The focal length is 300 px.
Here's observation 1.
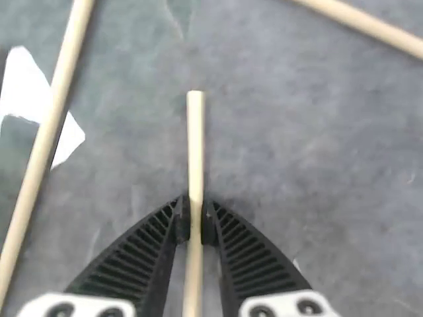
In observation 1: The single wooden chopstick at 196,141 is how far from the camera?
roughly 13 cm
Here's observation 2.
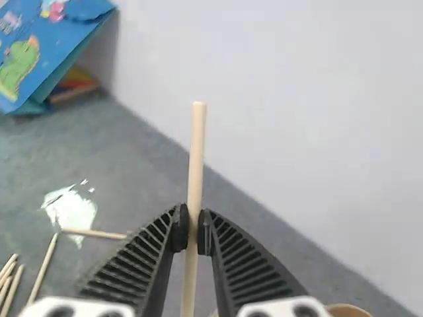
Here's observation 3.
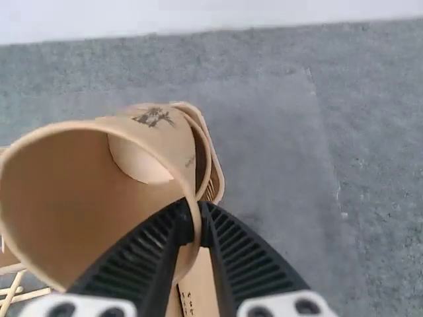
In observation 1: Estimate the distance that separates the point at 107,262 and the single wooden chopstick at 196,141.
roughly 6 cm
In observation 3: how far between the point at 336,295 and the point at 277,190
roughly 12 cm
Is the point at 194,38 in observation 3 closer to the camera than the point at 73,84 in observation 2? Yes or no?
yes
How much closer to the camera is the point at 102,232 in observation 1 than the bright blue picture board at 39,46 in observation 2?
39 cm
